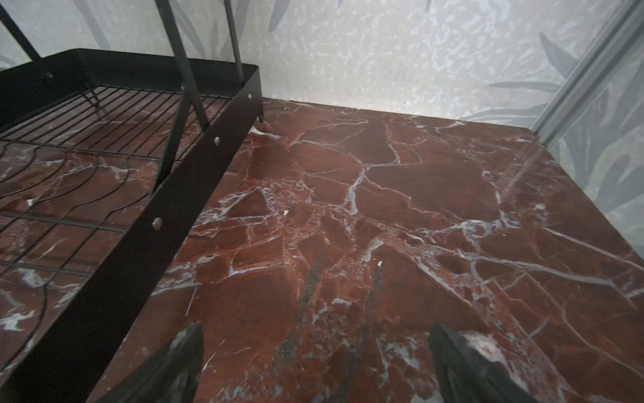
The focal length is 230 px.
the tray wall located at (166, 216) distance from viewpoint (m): 0.165
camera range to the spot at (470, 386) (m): 0.071
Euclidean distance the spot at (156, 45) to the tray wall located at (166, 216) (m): 0.425
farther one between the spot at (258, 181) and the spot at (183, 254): spot at (258, 181)
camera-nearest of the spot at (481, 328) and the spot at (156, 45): spot at (481, 328)
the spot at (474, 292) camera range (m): 0.189
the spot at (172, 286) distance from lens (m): 0.183
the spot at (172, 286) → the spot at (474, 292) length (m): 0.249
